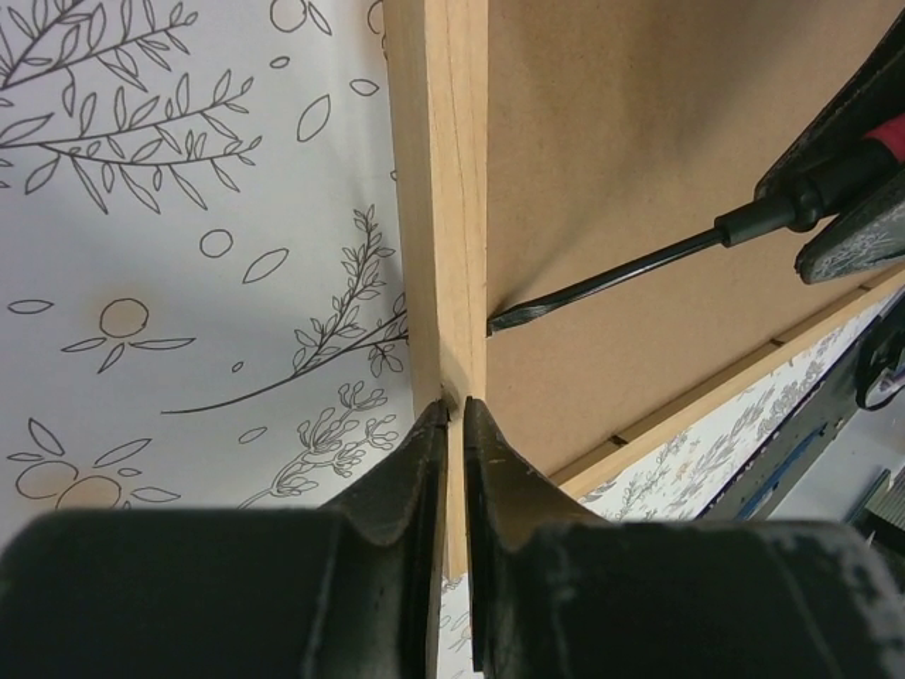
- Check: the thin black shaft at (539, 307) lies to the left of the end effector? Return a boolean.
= False
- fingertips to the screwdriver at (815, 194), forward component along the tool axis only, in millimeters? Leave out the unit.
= 35
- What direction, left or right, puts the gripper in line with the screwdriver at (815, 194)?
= right
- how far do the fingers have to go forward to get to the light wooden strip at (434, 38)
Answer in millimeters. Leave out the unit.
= 31
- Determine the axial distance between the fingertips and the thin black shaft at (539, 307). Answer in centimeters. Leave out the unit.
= 2.4
